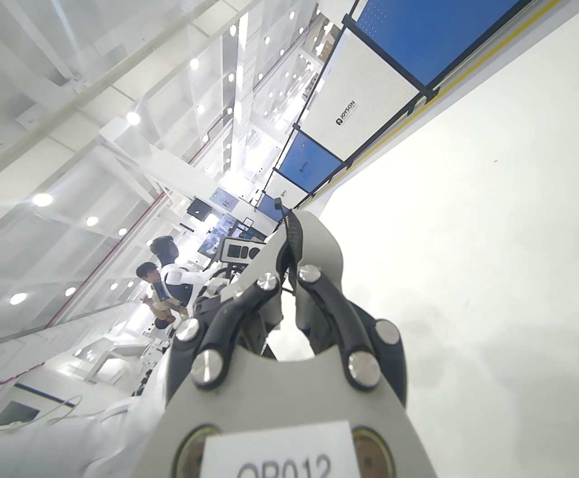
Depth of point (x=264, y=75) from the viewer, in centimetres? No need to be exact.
Close to 530 centimetres.
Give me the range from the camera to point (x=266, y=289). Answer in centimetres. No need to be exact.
I'd say 8 centimetres.
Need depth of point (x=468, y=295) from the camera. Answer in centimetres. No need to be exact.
I'd estimate 19 centimetres.
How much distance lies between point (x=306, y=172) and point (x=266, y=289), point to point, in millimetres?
3760 millimetres
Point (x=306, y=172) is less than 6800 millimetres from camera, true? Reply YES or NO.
YES
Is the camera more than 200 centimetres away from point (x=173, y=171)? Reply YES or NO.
YES
